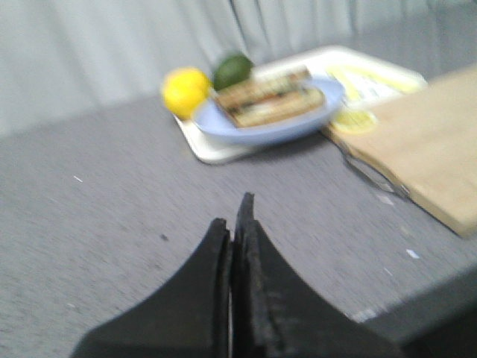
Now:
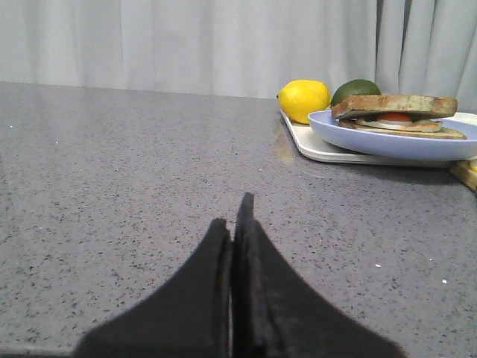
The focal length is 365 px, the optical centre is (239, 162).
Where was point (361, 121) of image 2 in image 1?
[239, 111]
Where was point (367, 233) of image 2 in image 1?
[266, 231]
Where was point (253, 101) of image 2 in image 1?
[142, 100]
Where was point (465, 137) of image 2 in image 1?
[323, 99]
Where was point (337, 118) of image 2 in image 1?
[221, 109]
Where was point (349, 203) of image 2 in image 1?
hidden
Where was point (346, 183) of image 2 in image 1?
[242, 180]
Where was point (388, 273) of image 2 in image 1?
hidden
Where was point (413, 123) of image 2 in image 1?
[280, 99]
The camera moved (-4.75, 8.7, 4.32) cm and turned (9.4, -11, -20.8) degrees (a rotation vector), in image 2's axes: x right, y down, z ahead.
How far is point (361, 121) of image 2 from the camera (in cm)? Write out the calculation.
Same point in image 1: (239, 111)
Lens distortion: small
With the camera's turn undone = (239, 111) rotated by (-9.4, 11, 20.8) degrees = (316, 186)
Disparity in y = 186 − 121 = 65 px
Pixels from centre = 186 − 162 = 24 px
Depth = (focal length × move down − pixels from centre × move ahead) ÷ disparity = (365 × 8.7 − 24 × 4.32) ÷ 65 = (3175.5 − 103.68) ÷ 65 = 3071.82 ÷ 65 = 47.3 cm
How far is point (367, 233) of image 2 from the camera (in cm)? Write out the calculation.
Same point in image 1: (266, 231)
Lens distortion: small
With the camera's turn undone = (266, 231) rotated by (-9.4, 11, 20.8) degrees = (300, 316)
Disparity in y = 316 − 233 = 83 px
Pixels from centre = 316 − 162 = 154 px
Depth = (focal length × move down − pixels from centre × move ahead) ÷ disparity = (365 × 8.7 − 154 × 4.32) ÷ 83 = (3175.5 − 665.28) ÷ 83 = 2510.22 ÷ 83 = 30.2 cm
